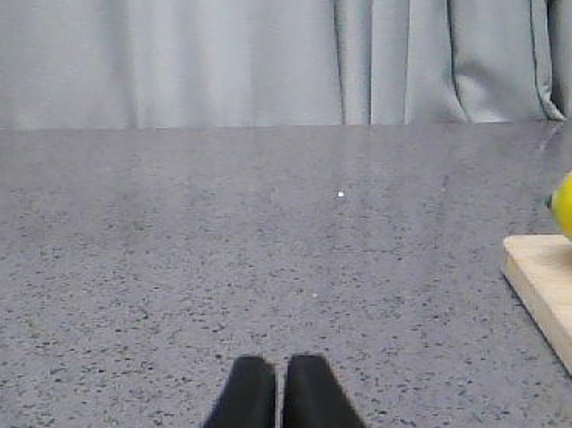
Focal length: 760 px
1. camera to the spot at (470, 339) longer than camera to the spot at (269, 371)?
Yes
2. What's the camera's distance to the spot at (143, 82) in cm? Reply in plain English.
Along the camera's viewing axis, the spot at (143, 82) is 70.8 centimeters out.
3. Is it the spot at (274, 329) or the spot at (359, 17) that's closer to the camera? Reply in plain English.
The nearer to the camera, of the spot at (274, 329) and the spot at (359, 17), is the spot at (274, 329).
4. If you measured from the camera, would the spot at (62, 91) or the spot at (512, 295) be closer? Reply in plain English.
Between the spot at (512, 295) and the spot at (62, 91), the nearer to the camera turns out to be the spot at (512, 295).
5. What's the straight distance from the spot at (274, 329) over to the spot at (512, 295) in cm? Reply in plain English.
Straight-line distance, the spot at (274, 329) to the spot at (512, 295): 12.1 centimeters.
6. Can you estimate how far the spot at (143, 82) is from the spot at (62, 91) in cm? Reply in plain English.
As the crow flies, the spot at (62, 91) to the spot at (143, 82) is 7.3 centimeters.
